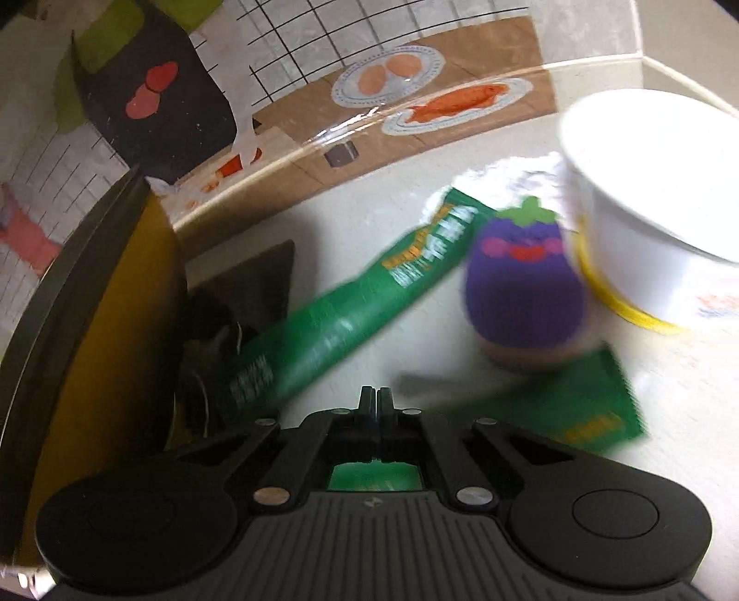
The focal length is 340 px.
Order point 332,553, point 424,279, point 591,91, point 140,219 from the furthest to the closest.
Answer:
point 591,91
point 424,279
point 140,219
point 332,553

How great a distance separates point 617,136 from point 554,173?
0.071 metres

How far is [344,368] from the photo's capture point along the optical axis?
0.228m

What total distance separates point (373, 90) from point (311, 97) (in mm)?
63

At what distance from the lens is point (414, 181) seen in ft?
1.037

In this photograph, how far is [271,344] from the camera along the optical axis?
22.9 centimetres

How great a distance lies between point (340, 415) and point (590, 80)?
0.417m

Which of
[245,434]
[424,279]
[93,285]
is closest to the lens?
[245,434]

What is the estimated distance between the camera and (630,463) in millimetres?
123

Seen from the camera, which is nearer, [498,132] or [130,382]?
[130,382]

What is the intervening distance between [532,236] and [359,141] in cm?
22.6

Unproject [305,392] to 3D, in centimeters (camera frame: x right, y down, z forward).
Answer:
(-4.6, 5.3, 22.9)

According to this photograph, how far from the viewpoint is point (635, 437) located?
0.123 metres

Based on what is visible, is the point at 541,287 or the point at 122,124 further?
the point at 122,124

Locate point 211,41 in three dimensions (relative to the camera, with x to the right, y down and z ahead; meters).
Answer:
(-0.159, -0.268, 0.231)

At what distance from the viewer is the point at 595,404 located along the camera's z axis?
139 millimetres

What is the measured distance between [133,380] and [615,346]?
9.80 inches

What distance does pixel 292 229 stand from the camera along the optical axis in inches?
13.99

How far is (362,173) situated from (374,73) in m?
0.113

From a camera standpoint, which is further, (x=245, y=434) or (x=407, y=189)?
(x=407, y=189)

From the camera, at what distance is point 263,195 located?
1.221 ft

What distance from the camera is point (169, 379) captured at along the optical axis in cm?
16.7

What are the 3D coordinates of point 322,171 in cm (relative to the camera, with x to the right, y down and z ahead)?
(-5.6, -15.7, 35.4)
